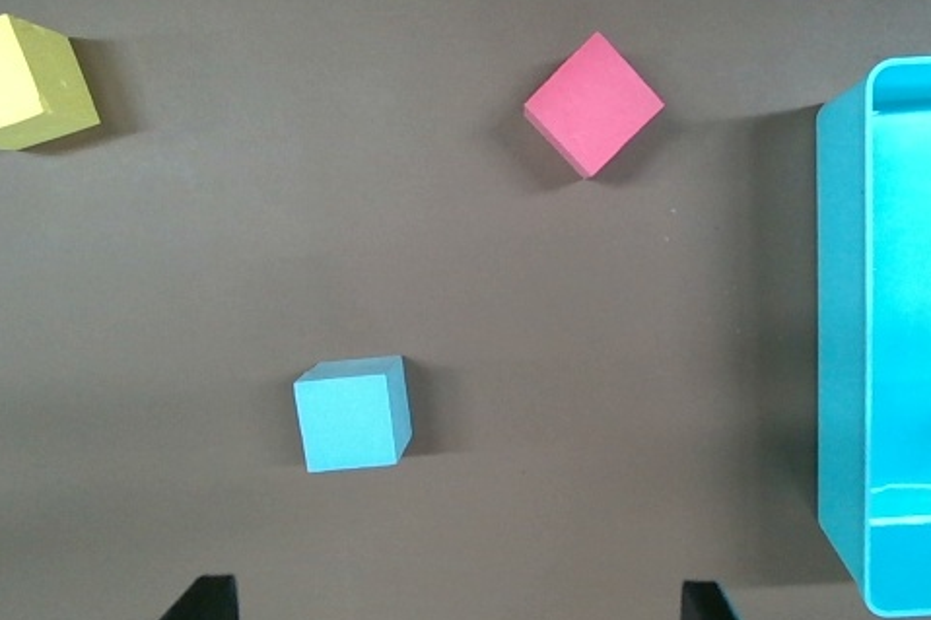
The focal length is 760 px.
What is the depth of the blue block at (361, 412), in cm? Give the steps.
True span: about 7.3 cm
Edges: (299, 420), (409, 407)
Apparent span = sqrt((409 - 299)^2 + (420 - 407)^2) = 111 px
Distance = focal length * true span / apparent span = 760 * 7.3 / 111 = 50.0 cm
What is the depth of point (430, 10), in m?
0.49
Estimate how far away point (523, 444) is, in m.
0.54
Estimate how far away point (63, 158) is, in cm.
51.1
